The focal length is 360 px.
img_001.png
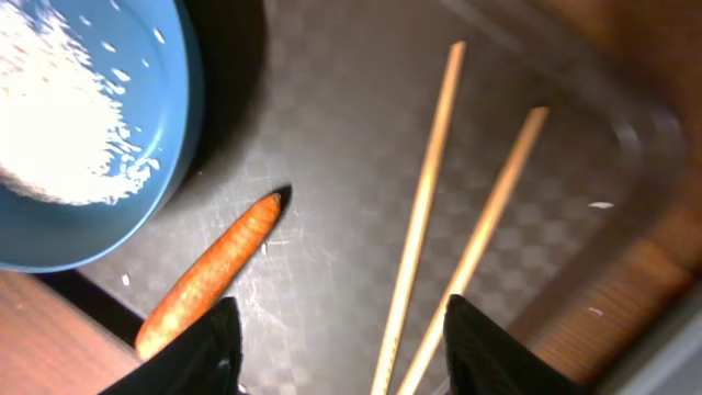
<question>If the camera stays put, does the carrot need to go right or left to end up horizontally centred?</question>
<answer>Right</answer>
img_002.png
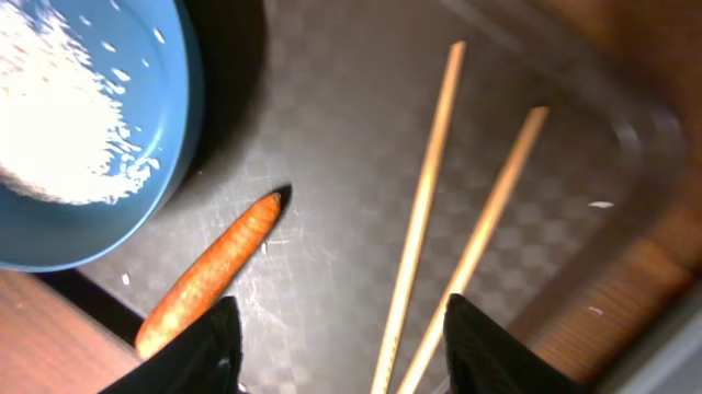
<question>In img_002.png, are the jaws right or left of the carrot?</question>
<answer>Right</answer>
